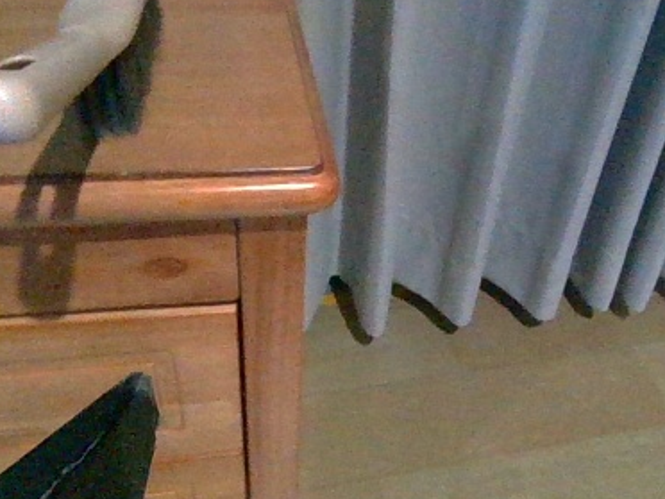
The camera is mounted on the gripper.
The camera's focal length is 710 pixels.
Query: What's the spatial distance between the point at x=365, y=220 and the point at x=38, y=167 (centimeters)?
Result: 50.8cm
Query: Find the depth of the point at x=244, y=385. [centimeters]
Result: 47.8cm
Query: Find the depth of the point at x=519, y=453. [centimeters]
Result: 83.9cm
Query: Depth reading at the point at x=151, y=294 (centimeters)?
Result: 40.8cm
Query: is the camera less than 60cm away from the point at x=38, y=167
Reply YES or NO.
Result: YES
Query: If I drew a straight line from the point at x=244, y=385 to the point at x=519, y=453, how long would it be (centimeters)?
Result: 48.3cm
